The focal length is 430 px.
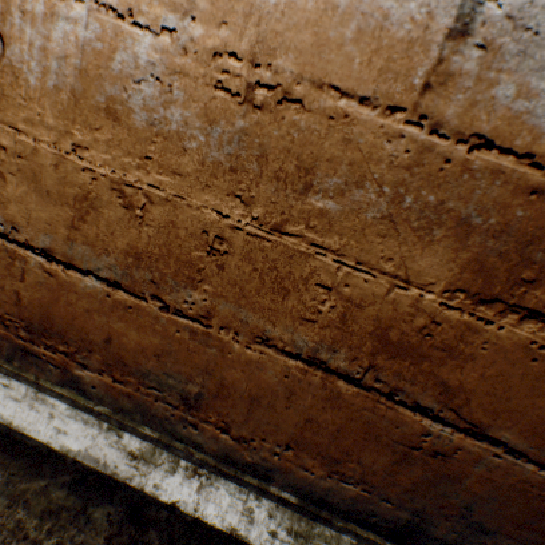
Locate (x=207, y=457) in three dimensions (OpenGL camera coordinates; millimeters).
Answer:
(-200, -548, -1336)

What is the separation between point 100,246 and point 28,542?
2.58ft

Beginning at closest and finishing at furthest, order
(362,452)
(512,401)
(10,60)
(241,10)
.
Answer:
(241,10), (10,60), (512,401), (362,452)

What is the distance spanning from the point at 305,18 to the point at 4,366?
1324mm

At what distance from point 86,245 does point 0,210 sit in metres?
0.26

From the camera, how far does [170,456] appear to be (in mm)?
1342

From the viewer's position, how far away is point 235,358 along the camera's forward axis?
117cm

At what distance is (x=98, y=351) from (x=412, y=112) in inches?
41.3

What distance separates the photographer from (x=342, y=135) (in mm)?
867

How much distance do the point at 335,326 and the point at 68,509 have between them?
921 millimetres

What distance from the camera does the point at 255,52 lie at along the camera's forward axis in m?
0.83

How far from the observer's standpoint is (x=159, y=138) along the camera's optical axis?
943 millimetres

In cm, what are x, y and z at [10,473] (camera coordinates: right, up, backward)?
(-76, -58, -126)

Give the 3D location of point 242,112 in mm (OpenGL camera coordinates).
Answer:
(-66, 344, -884)

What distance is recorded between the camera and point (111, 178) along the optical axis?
3.31 ft

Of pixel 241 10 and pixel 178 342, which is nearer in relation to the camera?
pixel 241 10

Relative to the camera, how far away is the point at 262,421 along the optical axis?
1239 mm

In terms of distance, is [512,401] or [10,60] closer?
[10,60]

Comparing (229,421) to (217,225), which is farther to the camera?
(229,421)

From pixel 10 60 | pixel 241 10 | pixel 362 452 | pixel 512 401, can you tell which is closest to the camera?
pixel 241 10

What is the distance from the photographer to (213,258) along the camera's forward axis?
1.05 meters

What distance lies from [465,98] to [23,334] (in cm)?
133

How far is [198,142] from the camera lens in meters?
0.93
